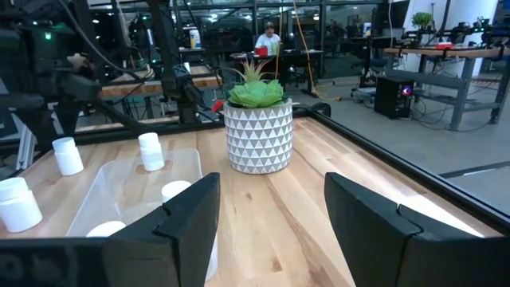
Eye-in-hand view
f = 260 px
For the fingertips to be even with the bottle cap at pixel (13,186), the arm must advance 21.6 cm.
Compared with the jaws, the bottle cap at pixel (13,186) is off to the left.
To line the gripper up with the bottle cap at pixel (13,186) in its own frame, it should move 34.5 cm to the left and 12.6 cm down.
